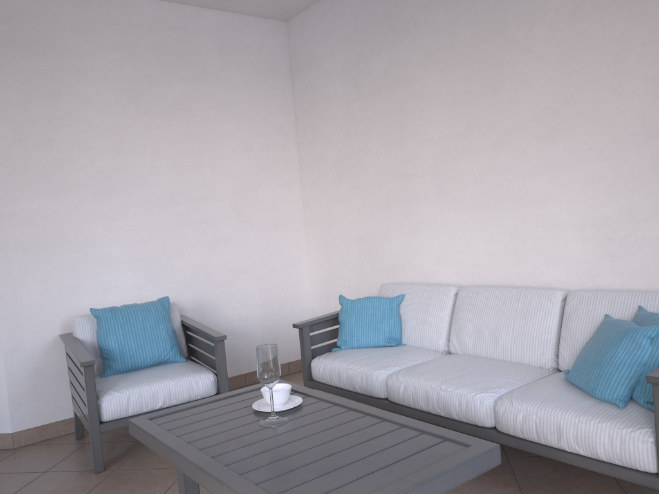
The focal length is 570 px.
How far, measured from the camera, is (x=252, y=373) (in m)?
4.46

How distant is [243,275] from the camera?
4.44 meters

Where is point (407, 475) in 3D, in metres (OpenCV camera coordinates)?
(0.22, 0.63, 1.58)

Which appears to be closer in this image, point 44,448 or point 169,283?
point 44,448

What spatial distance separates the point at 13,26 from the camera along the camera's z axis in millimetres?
3528

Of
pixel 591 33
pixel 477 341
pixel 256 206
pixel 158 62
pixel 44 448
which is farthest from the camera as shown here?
pixel 256 206

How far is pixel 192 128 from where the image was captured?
422cm

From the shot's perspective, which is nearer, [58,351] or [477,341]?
[477,341]

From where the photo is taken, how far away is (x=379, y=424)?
1993 mm

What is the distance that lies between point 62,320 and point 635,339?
3.24m

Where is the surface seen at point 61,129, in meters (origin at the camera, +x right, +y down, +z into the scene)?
(-1.73, -0.76, 3.68)

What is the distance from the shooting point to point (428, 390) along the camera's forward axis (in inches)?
106

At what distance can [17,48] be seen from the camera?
3.54 metres

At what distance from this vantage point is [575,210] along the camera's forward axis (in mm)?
2884

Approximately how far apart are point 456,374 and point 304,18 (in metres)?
3.13

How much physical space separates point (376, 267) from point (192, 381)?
1.55m

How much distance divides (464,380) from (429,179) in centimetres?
145

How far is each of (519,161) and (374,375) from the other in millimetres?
1401

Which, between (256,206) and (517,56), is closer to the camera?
(517,56)

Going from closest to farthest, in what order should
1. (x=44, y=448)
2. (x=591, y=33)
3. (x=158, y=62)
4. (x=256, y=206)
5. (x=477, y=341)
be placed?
(x=591, y=33) → (x=477, y=341) → (x=44, y=448) → (x=158, y=62) → (x=256, y=206)

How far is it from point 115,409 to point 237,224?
5.86 ft

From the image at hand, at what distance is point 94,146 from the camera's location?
12.5ft

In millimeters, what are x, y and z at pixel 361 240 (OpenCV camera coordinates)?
(236, -45, 4231)
